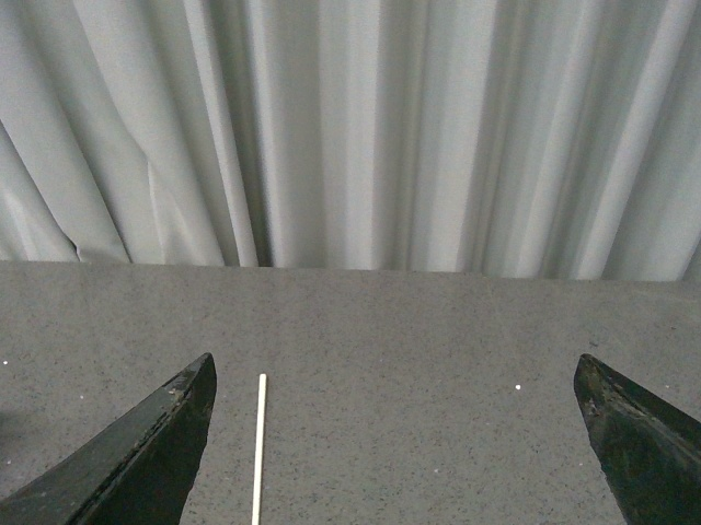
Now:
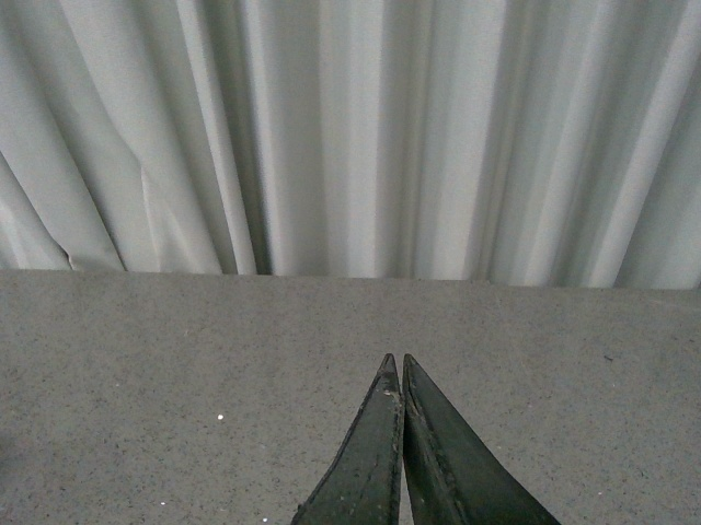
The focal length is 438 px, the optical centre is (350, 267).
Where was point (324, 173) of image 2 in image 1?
[323, 168]
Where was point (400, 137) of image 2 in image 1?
[396, 134]
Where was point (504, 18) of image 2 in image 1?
[494, 20]
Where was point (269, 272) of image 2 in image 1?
[270, 264]
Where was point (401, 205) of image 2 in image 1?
[397, 199]
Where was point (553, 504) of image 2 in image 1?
[537, 474]
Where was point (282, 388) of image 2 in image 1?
[282, 370]
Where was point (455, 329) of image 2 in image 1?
[448, 317]
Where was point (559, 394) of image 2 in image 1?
[545, 376]
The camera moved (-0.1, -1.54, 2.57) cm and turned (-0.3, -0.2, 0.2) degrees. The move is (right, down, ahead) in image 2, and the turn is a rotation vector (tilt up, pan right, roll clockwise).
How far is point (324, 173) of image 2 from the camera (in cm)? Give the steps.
Same point in image 1: (323, 168)
Lens distortion: small
Without the rotation = (323, 168) rotated by (0.3, 0.2, -0.2) degrees = (324, 166)
Shift in y = 166 - 173 = -7 px, too small to triangulate
Depth ≈ 63.9 cm
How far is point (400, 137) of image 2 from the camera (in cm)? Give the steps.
Same point in image 1: (396, 134)
Lens distortion: small
Without the rotation = (396, 134) rotated by (0.3, 0.2, -0.2) degrees = (397, 131)
Shift in y = 131 - 137 = -6 px, too small to triangulate
Depth ≈ 58.8 cm
